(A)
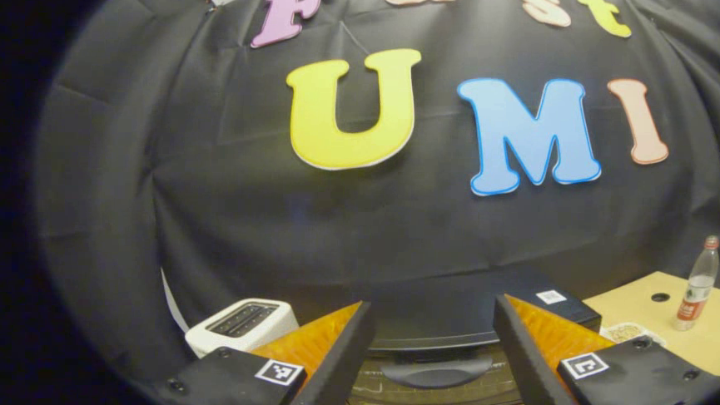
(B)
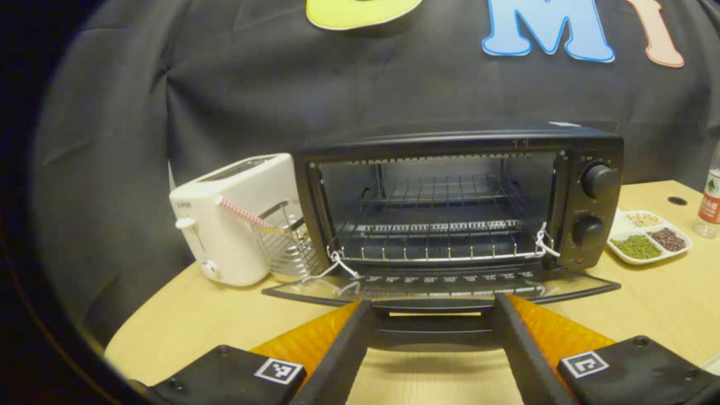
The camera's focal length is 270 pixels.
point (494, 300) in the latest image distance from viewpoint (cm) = 13.2
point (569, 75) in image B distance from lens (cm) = 38.4
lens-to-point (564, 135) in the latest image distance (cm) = 18.2
